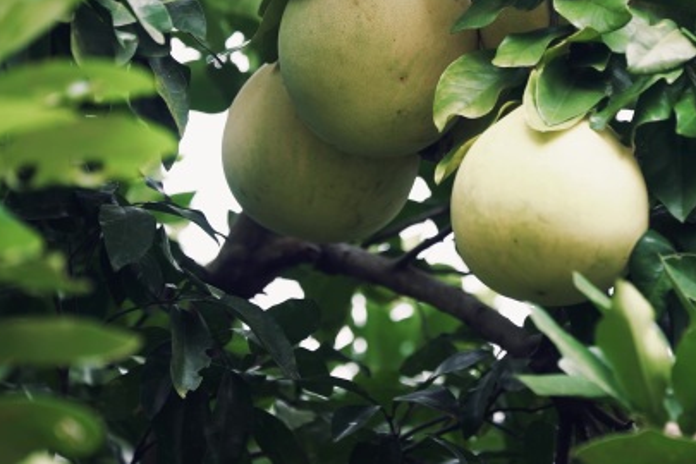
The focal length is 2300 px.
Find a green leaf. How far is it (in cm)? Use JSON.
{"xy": [42, 342], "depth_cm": 98.4}
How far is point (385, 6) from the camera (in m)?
1.53
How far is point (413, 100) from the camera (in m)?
1.53
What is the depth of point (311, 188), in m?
1.64
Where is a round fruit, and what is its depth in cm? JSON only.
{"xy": [372, 48], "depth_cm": 152.8}
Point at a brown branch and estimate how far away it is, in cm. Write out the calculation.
Pixel: (358, 263)
Edge pixels: (224, 246), (540, 339)
Span in pixels = √((540 - 224)² + (339 - 246)²) = 329 px
Real span ≈ 26.4 cm
Distance = focal length × real span / span in pixels = 2300 × 26.4 / 329 = 184.6 cm
